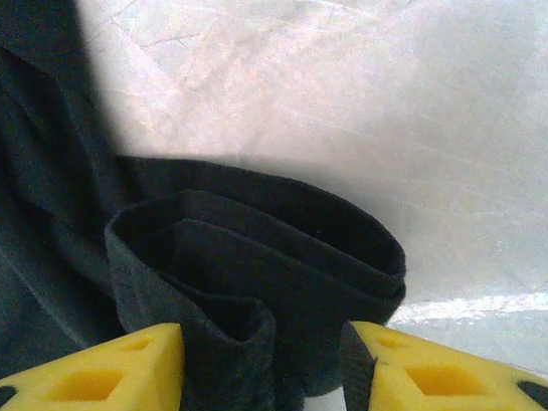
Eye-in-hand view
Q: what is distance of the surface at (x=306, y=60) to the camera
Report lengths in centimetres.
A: 12.5 cm
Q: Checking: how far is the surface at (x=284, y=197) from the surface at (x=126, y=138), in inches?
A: 3.1 in
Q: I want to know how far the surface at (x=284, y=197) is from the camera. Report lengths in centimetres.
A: 13.1 cm
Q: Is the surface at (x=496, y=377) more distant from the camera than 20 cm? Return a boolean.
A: false
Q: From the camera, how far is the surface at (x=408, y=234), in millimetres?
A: 130 mm
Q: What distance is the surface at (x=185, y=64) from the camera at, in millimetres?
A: 142 mm
